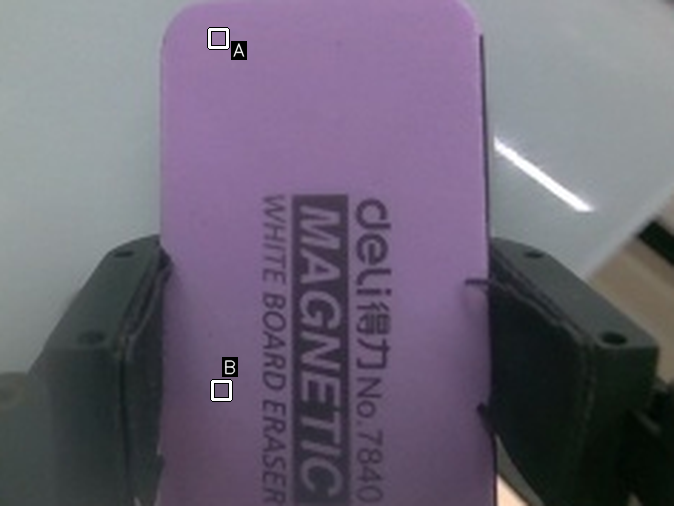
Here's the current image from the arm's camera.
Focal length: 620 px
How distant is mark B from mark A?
roughly 49 millimeters
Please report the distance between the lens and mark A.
roughly 87 millimeters
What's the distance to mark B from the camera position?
roughly 81 millimeters
